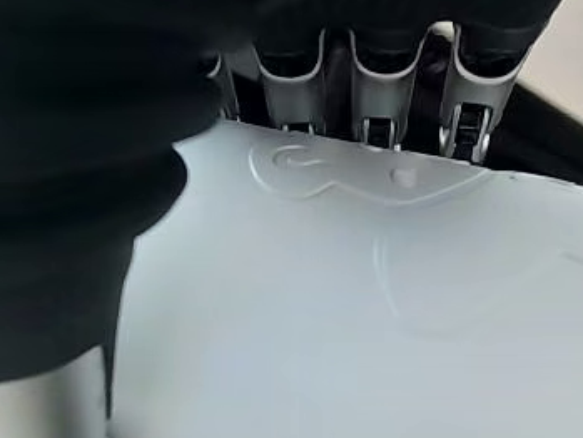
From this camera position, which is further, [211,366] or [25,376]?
[211,366]

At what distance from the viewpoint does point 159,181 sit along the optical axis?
69 millimetres

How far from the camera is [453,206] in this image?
0.12 m

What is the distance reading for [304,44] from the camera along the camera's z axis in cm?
10.2

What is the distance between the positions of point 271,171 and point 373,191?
0.02 meters

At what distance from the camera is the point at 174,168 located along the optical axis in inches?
2.84

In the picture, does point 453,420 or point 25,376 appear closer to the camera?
point 25,376

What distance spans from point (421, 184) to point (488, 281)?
0.03m

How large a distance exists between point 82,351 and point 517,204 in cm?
9.1

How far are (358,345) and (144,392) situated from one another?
0.145 feet

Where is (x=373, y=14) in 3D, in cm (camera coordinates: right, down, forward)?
(1.3, -3.1, 8.1)

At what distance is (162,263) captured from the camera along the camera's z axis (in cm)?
11.3

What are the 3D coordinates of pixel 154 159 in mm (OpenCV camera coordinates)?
(-17, -7, 68)

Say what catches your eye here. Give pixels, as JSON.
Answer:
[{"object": "cup", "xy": [458, 376]}]

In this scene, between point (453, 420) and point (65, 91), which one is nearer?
point (65, 91)

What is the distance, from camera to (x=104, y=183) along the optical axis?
6.4 centimetres

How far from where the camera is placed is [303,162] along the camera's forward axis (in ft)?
0.39

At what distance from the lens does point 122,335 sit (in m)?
0.11
